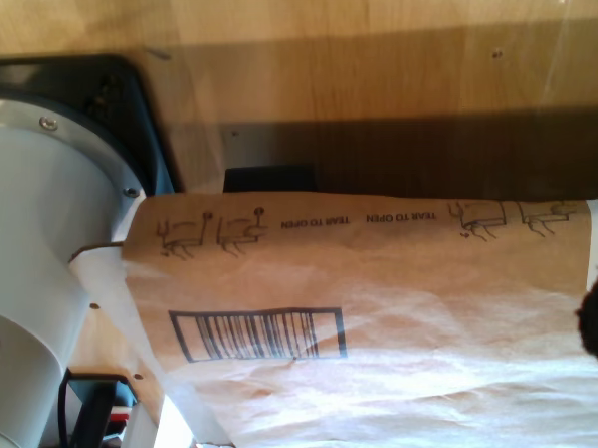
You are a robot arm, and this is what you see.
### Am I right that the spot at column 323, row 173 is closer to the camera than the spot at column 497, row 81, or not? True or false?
False

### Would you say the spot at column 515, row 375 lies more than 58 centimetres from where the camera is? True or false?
False

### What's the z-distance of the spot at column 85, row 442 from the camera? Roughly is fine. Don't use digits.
Forty-nine centimetres

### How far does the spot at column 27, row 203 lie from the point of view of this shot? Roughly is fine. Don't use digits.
Twenty-eight centimetres

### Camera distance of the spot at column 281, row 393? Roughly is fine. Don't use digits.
Thirty-three centimetres

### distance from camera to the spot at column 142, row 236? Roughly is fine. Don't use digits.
Twenty-five centimetres

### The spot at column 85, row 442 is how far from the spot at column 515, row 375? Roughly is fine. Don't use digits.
Thirty-five centimetres

